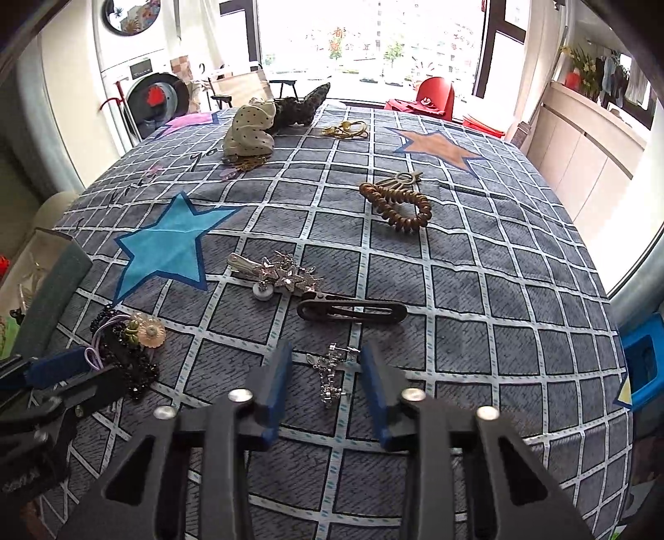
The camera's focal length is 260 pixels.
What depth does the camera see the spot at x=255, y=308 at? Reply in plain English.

The spot at x=255, y=308 sits about 14.5 centimetres away.

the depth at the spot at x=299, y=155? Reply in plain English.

The spot at x=299, y=155 sits about 25.6 centimetres away.

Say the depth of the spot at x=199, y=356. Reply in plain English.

12.7 centimetres from the camera.

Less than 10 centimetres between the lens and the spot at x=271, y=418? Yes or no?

Yes.

